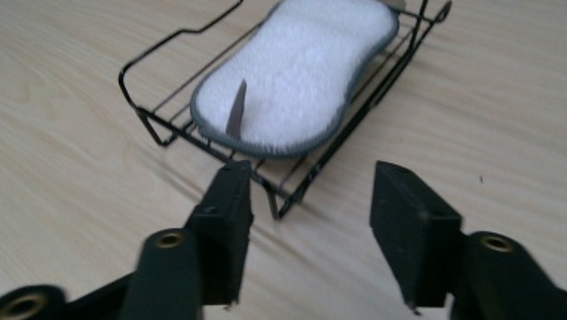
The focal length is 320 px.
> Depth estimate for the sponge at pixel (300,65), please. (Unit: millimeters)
197
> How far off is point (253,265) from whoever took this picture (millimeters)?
180
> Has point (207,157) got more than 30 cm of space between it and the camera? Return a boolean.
False
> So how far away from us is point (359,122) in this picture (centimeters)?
23.5
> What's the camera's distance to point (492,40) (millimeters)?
280
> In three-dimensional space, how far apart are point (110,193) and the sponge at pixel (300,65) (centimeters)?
15.1
